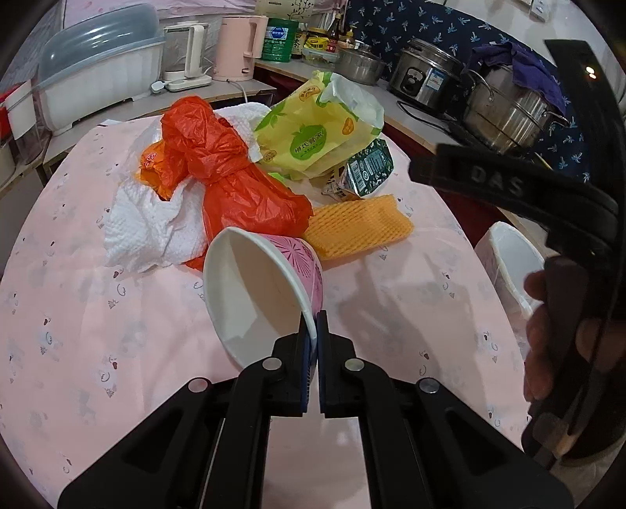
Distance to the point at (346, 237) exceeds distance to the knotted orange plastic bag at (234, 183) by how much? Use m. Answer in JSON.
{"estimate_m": 0.073}
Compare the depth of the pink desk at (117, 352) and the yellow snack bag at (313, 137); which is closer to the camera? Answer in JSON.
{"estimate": "pink desk"}
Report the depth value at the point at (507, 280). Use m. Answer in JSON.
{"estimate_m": 0.259}
